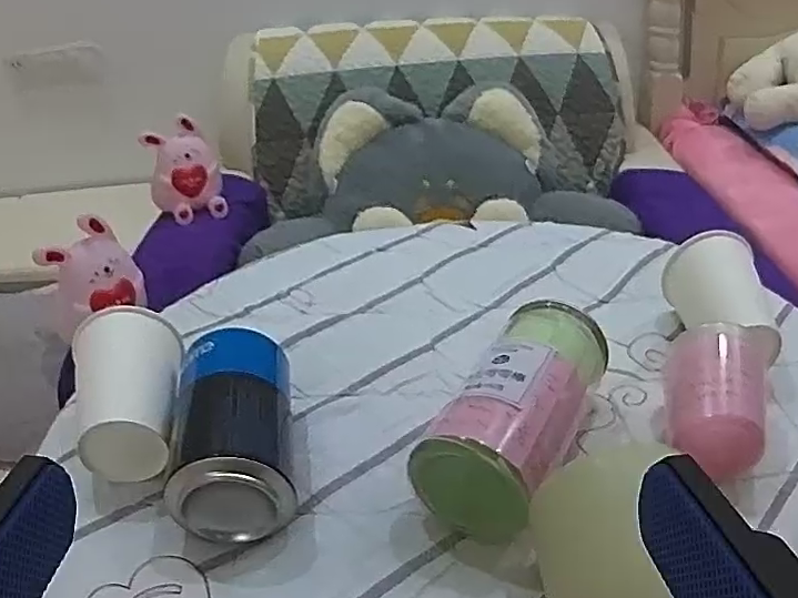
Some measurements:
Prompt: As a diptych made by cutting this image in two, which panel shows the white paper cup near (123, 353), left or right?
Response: left

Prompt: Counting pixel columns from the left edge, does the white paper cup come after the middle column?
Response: no

